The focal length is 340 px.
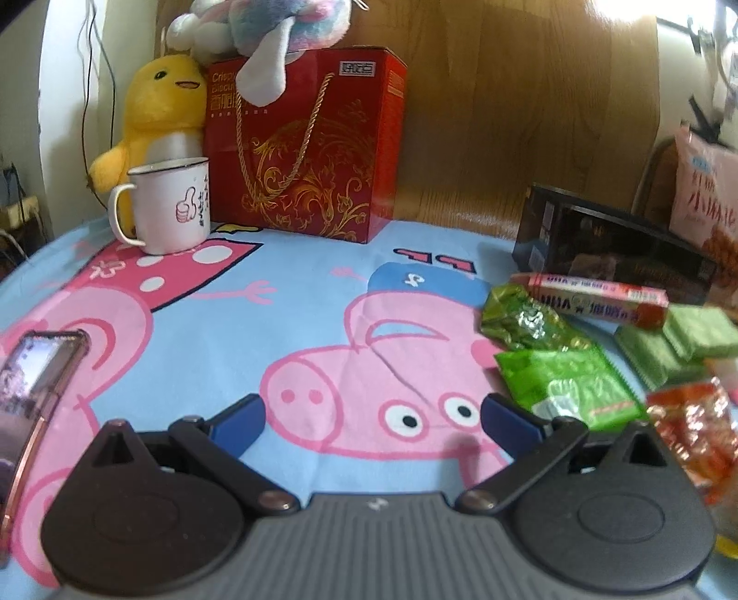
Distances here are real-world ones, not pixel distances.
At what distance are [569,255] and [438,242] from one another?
0.148m

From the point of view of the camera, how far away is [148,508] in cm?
4.8

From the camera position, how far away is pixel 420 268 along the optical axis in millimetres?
293

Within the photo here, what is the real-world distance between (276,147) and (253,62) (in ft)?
0.313

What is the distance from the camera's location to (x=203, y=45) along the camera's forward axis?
0.247 meters

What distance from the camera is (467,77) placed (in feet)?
1.098

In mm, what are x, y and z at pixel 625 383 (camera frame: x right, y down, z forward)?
(142, 39, 157)

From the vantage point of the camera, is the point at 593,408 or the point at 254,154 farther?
the point at 254,154

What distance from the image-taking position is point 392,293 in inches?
9.83

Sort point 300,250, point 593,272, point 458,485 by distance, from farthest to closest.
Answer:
point 300,250 > point 593,272 > point 458,485

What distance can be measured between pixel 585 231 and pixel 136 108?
0.455 meters

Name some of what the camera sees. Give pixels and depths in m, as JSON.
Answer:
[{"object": "cartoon-pig cloth", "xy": [295, 319], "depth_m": 0.214}, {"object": "white mug", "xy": [171, 208], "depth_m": 0.262}, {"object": "red gift box", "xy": [314, 153], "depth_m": 0.303}]

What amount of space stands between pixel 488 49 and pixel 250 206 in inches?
13.49

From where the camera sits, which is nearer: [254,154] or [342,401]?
[342,401]

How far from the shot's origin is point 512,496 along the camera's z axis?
6.0cm

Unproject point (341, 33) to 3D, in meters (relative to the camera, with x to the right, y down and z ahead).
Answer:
(-0.040, -0.311, 0.282)

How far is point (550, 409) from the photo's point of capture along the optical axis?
0.468 ft

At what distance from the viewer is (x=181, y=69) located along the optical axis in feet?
0.851
